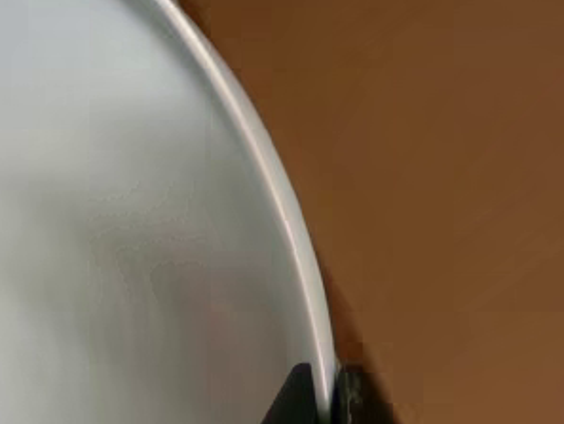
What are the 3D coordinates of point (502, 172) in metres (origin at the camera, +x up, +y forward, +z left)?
(0.027, 0.409, -0.150)

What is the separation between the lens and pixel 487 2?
1.269 feet

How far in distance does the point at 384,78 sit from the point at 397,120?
0.032 meters

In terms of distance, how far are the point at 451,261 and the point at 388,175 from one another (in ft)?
0.254

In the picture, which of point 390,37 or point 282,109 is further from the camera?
point 282,109

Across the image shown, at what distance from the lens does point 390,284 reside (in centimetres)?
47.5

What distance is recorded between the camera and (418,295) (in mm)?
465

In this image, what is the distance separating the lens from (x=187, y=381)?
0.126 metres

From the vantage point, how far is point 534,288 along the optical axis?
0.416 m

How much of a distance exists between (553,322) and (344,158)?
18.9cm

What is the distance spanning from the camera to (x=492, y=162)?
16.18 inches

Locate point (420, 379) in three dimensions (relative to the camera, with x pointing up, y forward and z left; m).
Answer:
(-0.128, 0.479, -0.108)

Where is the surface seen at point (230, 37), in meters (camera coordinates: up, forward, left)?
(0.144, 0.503, 0.042)

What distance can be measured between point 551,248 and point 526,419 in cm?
13.1

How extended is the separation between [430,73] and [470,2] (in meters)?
0.054

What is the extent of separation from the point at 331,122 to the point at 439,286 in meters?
0.147

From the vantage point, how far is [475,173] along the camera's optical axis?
1.377 ft

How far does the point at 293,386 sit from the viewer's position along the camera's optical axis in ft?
0.271

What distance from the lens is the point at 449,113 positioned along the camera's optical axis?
0.419m
